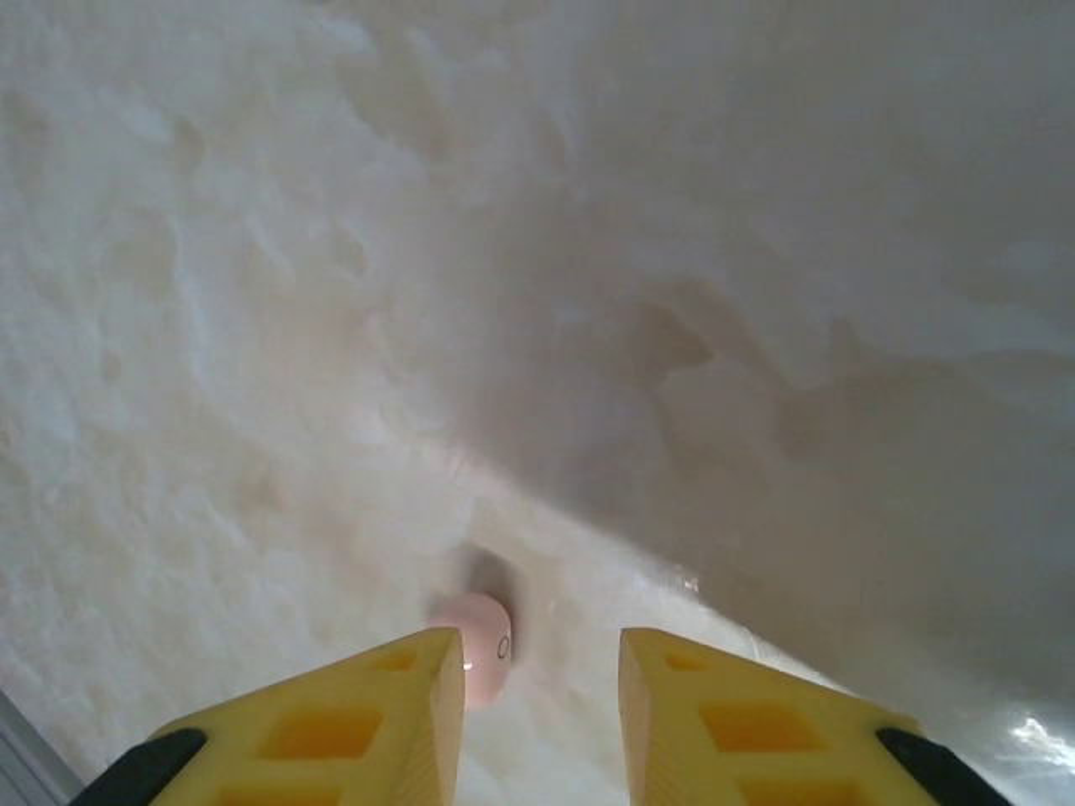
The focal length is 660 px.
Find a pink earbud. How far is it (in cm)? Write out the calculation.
Position in the image: (482, 645)
Edge pixels: (457, 595), (500, 690)
Size in the image = sqrt((500 - 457)^2 + (690 - 595)^2) = 104 px
Real size ≈ 1.9 cm
Depth = focal length * real size / size in the image = 660 * 1.9 / 104 = 12.1 cm
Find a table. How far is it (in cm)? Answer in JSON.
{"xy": [672, 252], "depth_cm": 9.4}
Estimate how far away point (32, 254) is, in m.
0.20
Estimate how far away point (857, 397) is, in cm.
8.5
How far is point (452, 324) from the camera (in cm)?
11.9
